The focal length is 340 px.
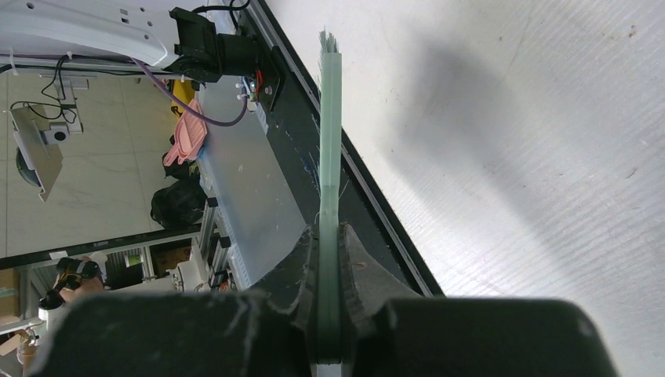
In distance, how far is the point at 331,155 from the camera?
12.8 centimetres

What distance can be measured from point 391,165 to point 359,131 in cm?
6.0

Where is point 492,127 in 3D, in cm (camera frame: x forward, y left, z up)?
(24.3, -11.5, 4.6)

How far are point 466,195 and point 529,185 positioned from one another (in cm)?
4.9

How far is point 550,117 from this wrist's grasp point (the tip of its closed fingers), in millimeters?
164

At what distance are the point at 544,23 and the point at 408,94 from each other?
0.388ft

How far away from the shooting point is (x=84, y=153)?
2.722 meters

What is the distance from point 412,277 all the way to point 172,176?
2.919m

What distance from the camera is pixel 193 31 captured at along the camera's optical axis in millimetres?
471

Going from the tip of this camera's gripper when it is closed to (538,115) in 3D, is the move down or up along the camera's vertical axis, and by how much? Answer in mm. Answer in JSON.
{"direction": "up", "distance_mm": 67}

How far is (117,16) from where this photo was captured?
395 millimetres

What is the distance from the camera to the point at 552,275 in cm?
22.2

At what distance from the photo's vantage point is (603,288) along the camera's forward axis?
19.9 centimetres

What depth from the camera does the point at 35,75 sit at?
698mm

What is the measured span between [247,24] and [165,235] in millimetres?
2500

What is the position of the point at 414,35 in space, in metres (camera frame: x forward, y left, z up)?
(0.291, -0.070, 0.134)

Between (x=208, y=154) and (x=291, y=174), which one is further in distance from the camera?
(x=208, y=154)

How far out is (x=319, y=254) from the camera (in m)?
0.108

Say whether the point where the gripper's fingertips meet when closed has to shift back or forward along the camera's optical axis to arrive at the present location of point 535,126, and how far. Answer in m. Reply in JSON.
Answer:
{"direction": "forward", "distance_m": 0.070}

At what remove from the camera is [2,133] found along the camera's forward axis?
2528 mm

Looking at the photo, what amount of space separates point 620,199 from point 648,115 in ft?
0.149

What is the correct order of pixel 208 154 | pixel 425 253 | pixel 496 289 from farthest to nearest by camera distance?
pixel 208 154 → pixel 425 253 → pixel 496 289

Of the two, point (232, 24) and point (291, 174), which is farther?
point (232, 24)

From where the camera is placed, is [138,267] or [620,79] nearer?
[620,79]

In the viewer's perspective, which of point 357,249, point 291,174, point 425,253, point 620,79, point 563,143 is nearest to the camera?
point 357,249

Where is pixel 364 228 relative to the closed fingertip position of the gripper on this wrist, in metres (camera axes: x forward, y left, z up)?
(0.238, -0.037, -0.025)

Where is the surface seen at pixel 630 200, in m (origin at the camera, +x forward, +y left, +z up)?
(0.184, -0.163, -0.005)
